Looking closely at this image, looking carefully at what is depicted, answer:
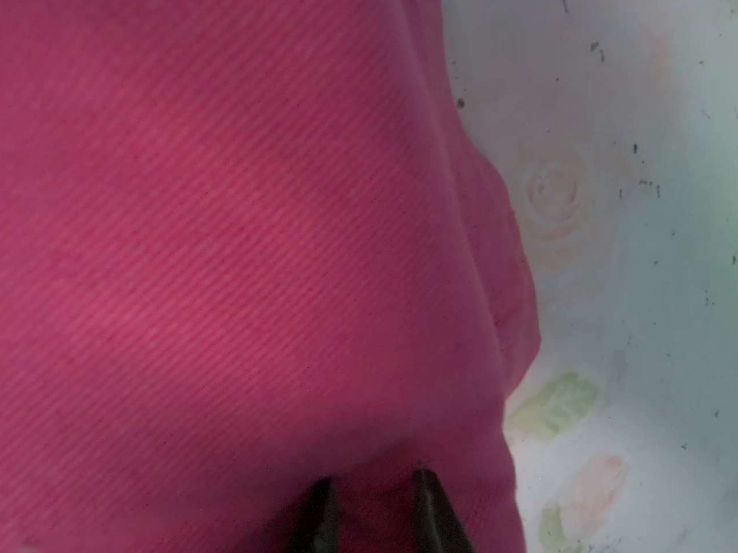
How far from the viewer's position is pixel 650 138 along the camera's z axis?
0.603ft

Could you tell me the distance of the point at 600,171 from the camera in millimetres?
175

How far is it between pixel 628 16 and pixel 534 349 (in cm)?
14.1

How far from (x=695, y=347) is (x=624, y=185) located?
0.372 feet

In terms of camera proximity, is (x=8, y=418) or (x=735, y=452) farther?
(x=735, y=452)

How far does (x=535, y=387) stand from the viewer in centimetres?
18.0

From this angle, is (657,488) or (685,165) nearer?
(685,165)

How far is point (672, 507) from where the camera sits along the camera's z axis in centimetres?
24.8

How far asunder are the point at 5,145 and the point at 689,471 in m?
0.344

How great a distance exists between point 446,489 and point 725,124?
23.5cm

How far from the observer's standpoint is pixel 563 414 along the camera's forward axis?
191mm

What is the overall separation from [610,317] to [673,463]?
117 mm

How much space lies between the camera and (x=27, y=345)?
55mm

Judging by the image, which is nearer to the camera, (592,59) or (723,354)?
(592,59)

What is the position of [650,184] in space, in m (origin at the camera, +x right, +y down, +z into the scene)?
(0.137, -0.042, 0.189)

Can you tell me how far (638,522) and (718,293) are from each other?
134mm

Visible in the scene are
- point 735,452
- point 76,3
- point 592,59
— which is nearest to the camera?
point 76,3

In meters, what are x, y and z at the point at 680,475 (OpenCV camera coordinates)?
(0.192, 0.114, 0.245)

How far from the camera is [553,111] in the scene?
0.519 ft

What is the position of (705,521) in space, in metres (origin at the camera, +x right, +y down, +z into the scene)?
(0.227, 0.153, 0.269)

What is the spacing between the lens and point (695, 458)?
24.9 centimetres

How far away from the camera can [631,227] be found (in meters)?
0.189

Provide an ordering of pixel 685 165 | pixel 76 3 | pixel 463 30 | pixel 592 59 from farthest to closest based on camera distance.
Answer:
pixel 685 165
pixel 592 59
pixel 463 30
pixel 76 3
